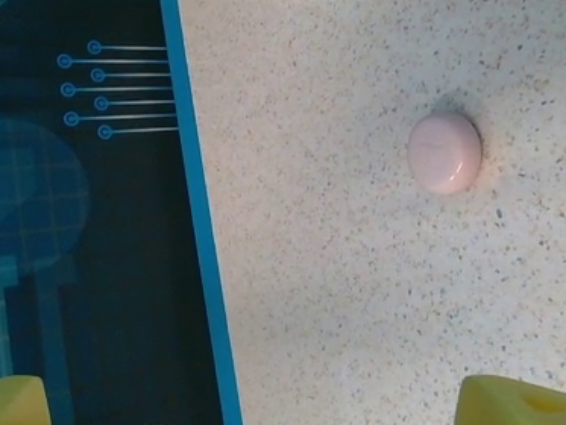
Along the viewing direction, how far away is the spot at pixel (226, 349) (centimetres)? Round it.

Approx. 71 cm.

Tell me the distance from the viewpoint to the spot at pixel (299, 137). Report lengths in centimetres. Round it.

Approx. 51 cm.

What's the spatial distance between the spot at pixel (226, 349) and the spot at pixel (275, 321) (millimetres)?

Approx. 150 mm.

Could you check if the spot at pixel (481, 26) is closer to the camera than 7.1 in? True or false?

False.

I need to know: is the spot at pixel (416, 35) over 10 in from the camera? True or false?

True.

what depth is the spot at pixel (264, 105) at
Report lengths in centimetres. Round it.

Approx. 56 cm.

